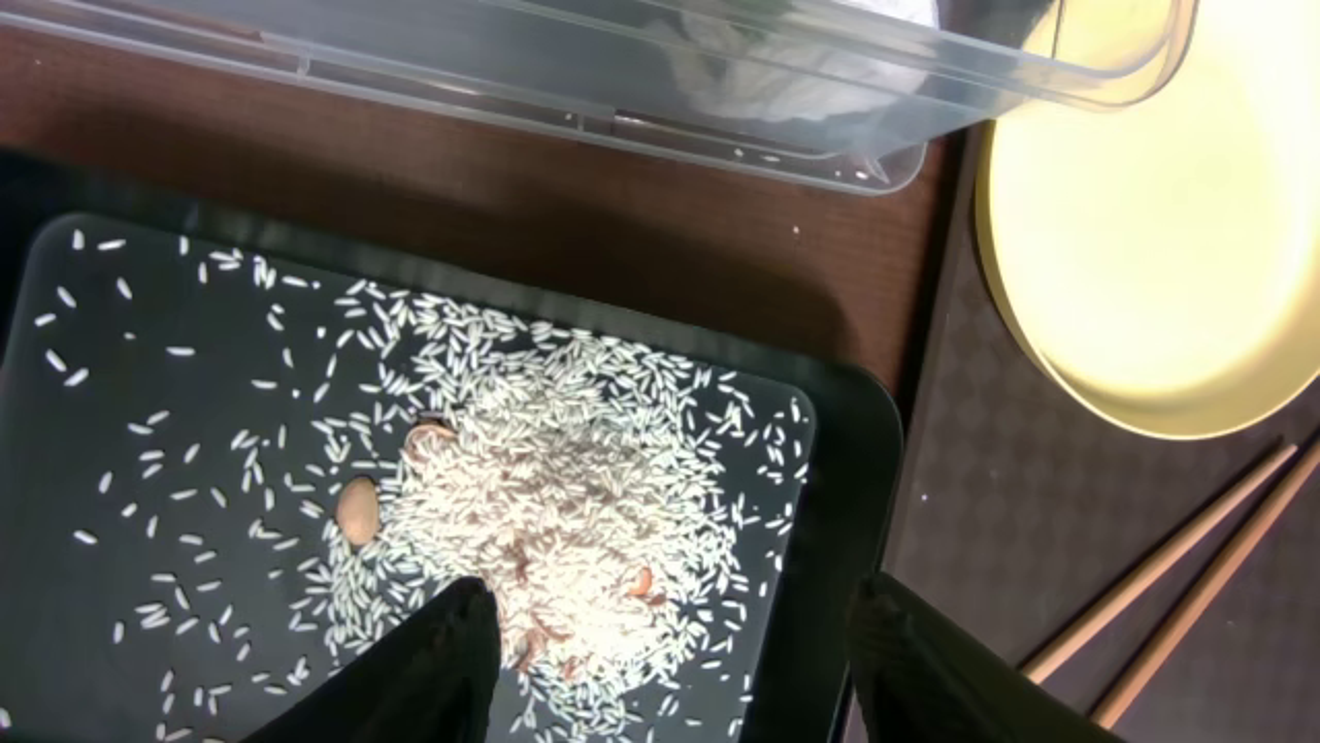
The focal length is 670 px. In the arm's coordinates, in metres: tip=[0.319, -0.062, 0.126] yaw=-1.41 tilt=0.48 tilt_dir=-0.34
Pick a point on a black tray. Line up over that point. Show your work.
Black tray: pixel (836, 537)
Going straight down, the gripper lands at: (567, 458)
Error right in the picture: about 0.093 m
Error up in the picture: about -0.029 m
Picture right, in the arm's axes = (cos(yaw), sin(yaw)) = (cos(-1.41), sin(-1.41)) = (0.160, -0.987)
Picture up, in the arm's axes = (-sin(yaw), cos(yaw)) = (0.987, 0.160)
Move = error right * picture right + error up * picture up = 0.093 * (0.160, -0.987) + (-0.029) * (0.987, 0.160) = (-0.014, -0.096) m
Target = tip + move = (0.319, -0.062) + (-0.014, -0.096) = (0.305, -0.158) m
Length of the move = sqrt((-0.014)^2 + (-0.096)^2) = 0.097 m
Lined up before the move (within 0.02 m)? 0.097 >= 0.02, so no
